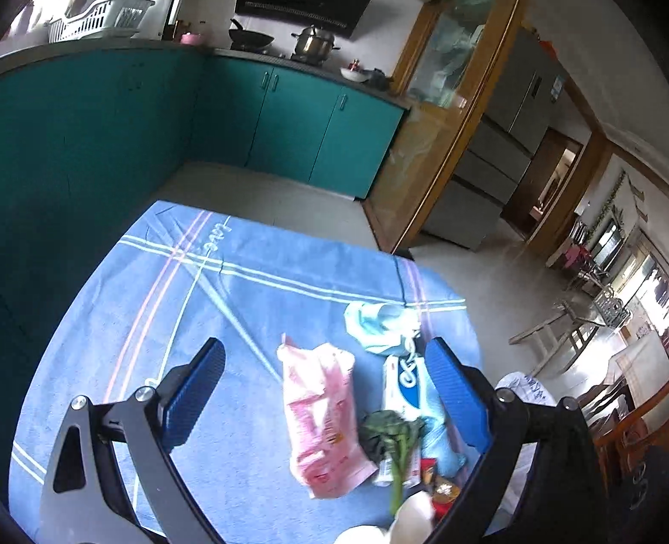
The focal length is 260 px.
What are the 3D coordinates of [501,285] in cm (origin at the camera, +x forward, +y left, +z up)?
(181.0, -134.8, -11.3)

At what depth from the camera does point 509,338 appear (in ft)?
4.313

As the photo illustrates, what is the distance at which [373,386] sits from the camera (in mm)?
261

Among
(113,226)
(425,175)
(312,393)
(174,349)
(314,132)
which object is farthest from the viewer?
(314,132)

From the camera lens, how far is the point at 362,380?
0.862ft

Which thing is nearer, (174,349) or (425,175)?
(174,349)

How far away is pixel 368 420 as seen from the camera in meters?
0.194

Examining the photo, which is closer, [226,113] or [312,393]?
[312,393]

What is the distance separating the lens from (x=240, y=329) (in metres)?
0.256

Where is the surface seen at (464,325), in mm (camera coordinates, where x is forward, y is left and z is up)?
(360, -199, -81)

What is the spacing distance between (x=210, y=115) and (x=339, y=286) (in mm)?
1521

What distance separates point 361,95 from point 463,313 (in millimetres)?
1463

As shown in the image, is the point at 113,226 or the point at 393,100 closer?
the point at 113,226

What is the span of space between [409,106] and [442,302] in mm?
1502

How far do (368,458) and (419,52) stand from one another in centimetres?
214.7

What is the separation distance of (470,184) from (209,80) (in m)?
1.840

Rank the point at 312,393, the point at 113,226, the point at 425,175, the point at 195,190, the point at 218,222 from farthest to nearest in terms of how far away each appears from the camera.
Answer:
the point at 195,190
the point at 425,175
the point at 113,226
the point at 218,222
the point at 312,393

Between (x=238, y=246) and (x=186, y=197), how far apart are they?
1.121 meters

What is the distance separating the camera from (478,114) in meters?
0.952

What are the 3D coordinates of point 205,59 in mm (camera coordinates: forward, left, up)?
(1002, 724, 1223)

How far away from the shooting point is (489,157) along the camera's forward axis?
1.460 metres

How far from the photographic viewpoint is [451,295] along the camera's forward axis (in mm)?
395

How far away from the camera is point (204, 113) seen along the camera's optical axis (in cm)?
124.5
